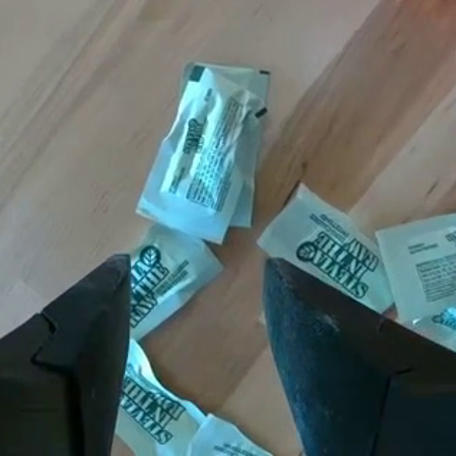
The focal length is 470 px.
Question: Which of the small packet at (x=453, y=253) or the sweetener packet at (x=202, y=176) would a right-to-left scan of the image pass over second?
Answer: the sweetener packet

Question: To centre the small packet at (x=453, y=253) in view, should the wrist camera pan left or right?
Answer: right

Question: If a horizontal line swept up the image from its bottom edge, which would it touch first, the sweetener packet at (x=202, y=176) or the small packet at (x=453, y=253)?
Answer: the small packet

Question: If you cropped rows off the bottom of the photo one at a time, which of the sweetener packet at (x=202, y=176) or the small packet at (x=453, y=253) would disappear first?
Answer: the small packet

